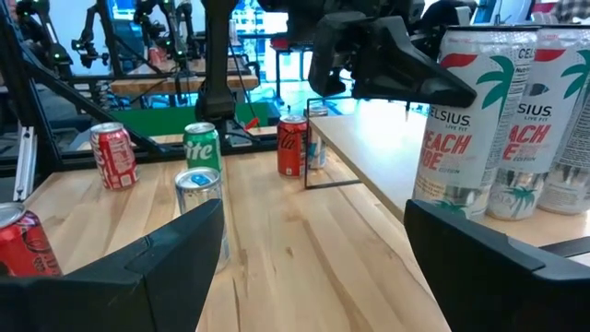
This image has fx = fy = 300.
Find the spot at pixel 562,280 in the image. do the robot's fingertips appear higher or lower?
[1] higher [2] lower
[1]

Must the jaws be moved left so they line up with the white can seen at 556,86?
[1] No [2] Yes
[1]

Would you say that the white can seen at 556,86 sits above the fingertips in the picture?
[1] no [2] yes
[2]

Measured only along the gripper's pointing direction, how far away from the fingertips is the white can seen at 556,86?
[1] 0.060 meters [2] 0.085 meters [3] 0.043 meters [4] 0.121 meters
[4]

